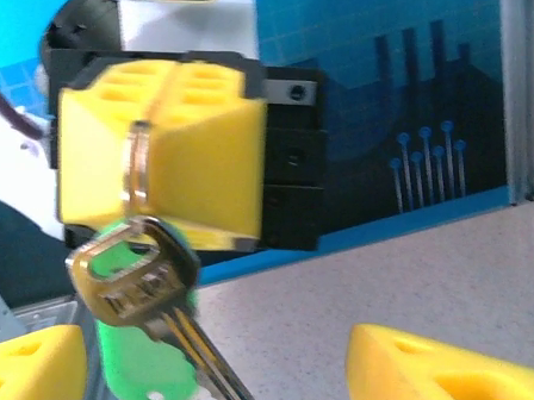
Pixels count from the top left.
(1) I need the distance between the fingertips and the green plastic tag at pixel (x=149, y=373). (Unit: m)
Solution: 0.015 m.
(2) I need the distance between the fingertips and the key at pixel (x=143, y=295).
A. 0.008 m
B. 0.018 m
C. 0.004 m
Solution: B
